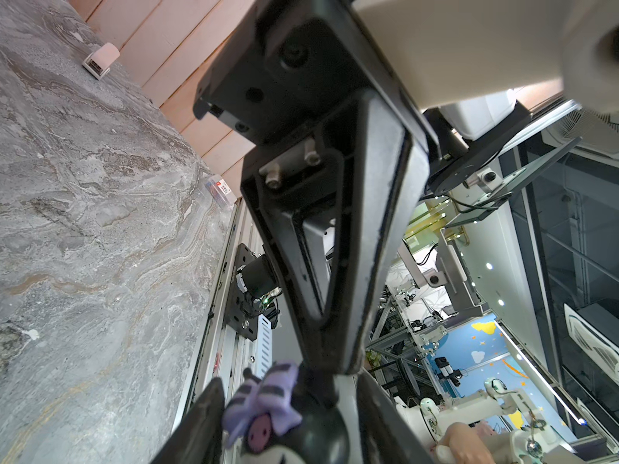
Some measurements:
1. What is the depth value of the spot at [366, 117], in centimetres? Tell me briefly.
Measured from the camera, the spot at [366, 117] is 7.4 cm away.
2. The spot at [230, 387] is how far from the spot at [366, 117], in centimetres? Tell me briefly.
The spot at [366, 117] and the spot at [230, 387] are 35.4 cm apart.
3. Tell me how far into the scene the spot at [174, 69] sits, measured from the camera. I need it in centimetres. Tell me briefly.
In this image, the depth of the spot at [174, 69] is roughly 53.9 cm.
4. From the spot at [175, 267], how far is the spot at [306, 18], in centimetres? Tell me briefly.
distance from the spot at [175, 267] to the spot at [306, 18] is roughly 35.4 cm
